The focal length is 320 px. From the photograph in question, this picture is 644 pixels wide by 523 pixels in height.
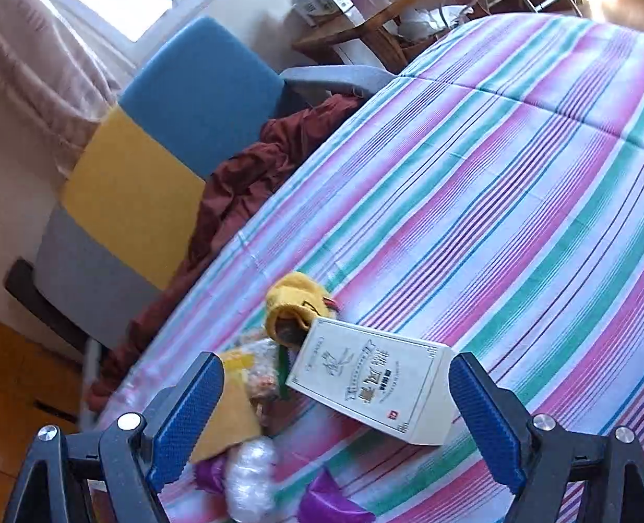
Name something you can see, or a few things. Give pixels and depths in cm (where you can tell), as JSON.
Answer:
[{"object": "cluttered wooden desk", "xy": [395, 11], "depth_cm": 60.8}, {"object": "yellow sponge", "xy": [233, 402], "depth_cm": 21.8}, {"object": "clear-wrapped white wad", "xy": [251, 480]}, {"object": "white printed box", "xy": [374, 386], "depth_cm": 15.3}, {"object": "yellow rolled cloth", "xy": [296, 303], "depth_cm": 21.9}]

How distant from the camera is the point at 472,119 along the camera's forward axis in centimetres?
27.5

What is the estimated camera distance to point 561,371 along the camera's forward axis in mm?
132

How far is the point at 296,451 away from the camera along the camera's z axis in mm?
218

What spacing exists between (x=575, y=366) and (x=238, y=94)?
938 mm

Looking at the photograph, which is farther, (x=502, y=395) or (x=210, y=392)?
(x=210, y=392)

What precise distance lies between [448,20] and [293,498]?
40.98 inches

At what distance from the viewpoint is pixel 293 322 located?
22.7 cm

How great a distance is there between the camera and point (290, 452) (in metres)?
0.220

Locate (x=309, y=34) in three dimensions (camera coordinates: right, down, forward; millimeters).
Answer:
(-54, -800, 924)

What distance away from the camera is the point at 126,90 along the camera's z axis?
0.741 metres

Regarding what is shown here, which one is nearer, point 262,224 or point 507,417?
point 507,417

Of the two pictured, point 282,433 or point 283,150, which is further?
point 283,150

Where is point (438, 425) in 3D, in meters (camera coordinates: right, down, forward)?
(0.060, 0.086, 0.144)

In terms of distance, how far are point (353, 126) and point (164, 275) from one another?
31.83 inches

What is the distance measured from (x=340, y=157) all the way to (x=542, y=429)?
37.2cm

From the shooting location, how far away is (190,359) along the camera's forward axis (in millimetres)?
378

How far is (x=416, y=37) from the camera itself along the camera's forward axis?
0.725 meters
